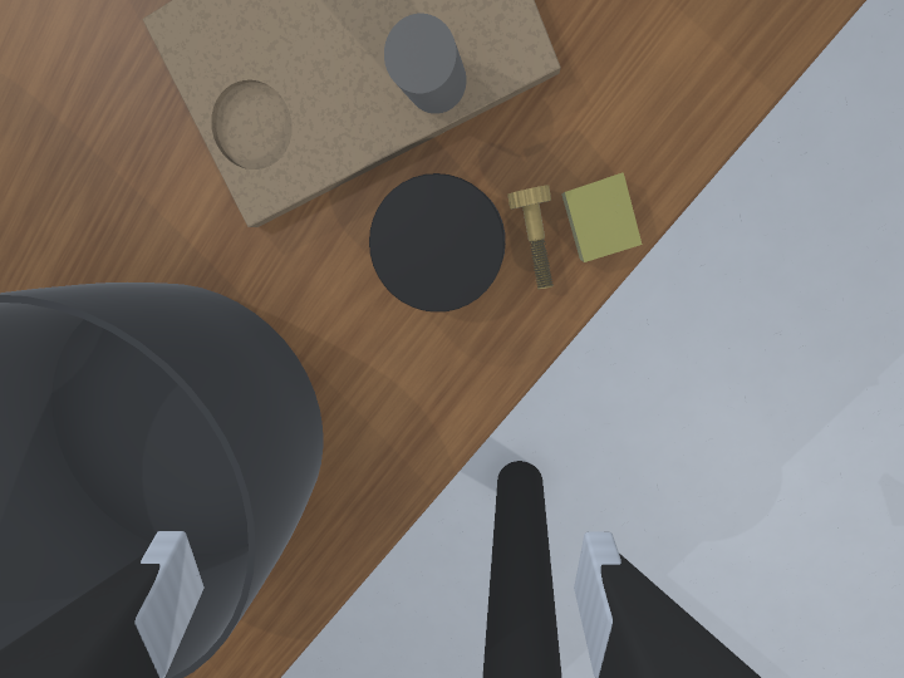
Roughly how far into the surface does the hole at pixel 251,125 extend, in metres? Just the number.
0.004
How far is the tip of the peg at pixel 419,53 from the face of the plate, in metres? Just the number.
0.041
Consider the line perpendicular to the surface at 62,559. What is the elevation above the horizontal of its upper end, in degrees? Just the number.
5
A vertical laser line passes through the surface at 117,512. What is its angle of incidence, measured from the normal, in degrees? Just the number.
1
